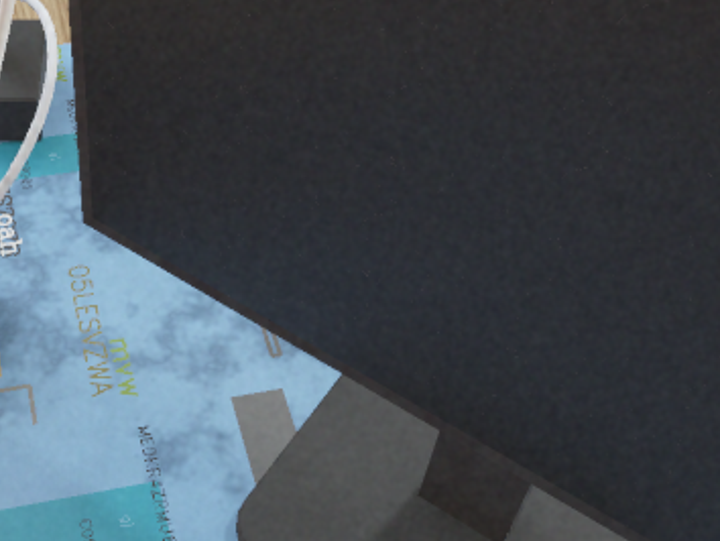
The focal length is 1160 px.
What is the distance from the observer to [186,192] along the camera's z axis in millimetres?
629

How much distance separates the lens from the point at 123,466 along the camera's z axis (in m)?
0.712

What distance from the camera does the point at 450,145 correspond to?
0.507m

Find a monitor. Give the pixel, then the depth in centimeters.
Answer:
(546, 216), 50.6 centimeters

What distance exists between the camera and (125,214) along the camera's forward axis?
0.675 m

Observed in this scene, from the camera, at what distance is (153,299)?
2.616 feet

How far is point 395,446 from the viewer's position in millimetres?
739
